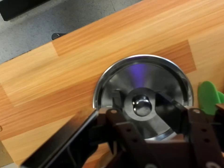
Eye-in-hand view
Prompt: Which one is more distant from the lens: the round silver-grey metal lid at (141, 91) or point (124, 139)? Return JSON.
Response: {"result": "round silver-grey metal lid at (141, 91)"}

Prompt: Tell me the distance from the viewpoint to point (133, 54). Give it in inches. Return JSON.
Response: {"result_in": 6.5}

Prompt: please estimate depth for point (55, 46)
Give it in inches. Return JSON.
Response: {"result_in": 6.6}

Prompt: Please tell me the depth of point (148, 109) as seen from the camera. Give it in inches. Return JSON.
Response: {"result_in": 6.4}

